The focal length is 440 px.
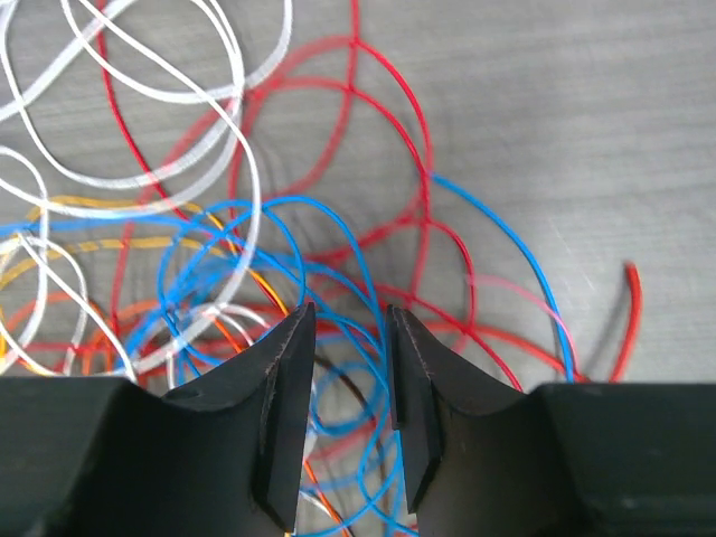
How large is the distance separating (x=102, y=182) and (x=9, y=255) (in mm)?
57

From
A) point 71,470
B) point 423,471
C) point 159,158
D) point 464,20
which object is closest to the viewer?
point 71,470

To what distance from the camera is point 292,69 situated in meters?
0.165

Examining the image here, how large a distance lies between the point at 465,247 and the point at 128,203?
13.8 cm

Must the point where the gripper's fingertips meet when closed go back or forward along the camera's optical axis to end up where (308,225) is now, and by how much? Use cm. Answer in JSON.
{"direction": "forward", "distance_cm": 2.0}

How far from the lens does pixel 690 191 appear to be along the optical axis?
148 millimetres

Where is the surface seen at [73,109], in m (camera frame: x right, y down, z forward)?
(-0.120, -0.066, 0.181)

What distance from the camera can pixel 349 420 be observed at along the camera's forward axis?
17.4 centimetres

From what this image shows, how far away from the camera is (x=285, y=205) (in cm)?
17.0

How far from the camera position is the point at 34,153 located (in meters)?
0.185

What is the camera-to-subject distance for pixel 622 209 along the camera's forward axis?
0.152 metres

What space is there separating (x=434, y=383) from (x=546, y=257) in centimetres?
9.5

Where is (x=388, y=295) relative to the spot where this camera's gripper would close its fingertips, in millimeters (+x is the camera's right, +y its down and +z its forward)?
(14, -7, 17)

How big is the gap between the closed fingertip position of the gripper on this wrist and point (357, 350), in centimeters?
2.5

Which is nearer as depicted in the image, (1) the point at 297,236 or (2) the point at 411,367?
(2) the point at 411,367

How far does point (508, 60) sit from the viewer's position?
0.153 m

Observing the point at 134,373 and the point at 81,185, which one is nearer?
the point at 134,373

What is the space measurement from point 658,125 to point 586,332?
2.96 inches

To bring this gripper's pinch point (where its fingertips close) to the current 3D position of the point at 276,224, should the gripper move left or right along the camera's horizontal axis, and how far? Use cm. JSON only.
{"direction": "left", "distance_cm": 2.9}

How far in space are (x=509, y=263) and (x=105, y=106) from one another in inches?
6.80

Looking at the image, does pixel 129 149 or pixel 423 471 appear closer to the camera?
pixel 423 471

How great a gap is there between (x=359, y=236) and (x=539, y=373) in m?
0.084

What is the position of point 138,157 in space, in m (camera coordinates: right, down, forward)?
(-0.090, -0.045, 0.177)

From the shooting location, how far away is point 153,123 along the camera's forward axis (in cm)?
17.6

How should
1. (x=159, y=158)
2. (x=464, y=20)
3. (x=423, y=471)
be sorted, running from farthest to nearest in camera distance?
(x=159, y=158) → (x=464, y=20) → (x=423, y=471)

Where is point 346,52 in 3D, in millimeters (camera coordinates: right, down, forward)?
(-5, -80, 161)

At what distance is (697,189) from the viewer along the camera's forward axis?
14.8cm
